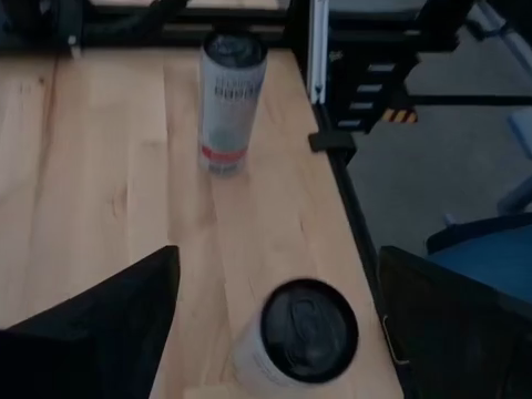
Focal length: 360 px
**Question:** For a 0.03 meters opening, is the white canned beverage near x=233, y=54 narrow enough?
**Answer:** no

